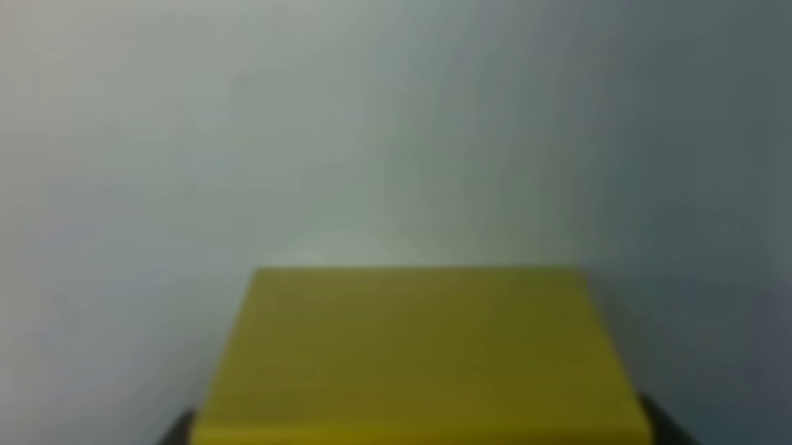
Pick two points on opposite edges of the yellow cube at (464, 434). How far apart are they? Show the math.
True span ≈ 4.1 cm
Edge pixels: (193, 434), (649, 434)
Apparent span = 649 - 193 = 456 px
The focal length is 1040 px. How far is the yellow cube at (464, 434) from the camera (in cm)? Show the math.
Distance from the camera = focal length × true span / apparent span = 1040 × 4.1 / 456 = 9.4 cm
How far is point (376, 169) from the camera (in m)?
0.131
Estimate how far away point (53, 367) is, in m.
0.138
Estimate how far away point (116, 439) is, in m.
0.140
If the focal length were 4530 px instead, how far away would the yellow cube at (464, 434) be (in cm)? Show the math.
Distance from the camera = focal length × true span / apparent span = 4530 × 4.1 / 456 = 40.7 cm
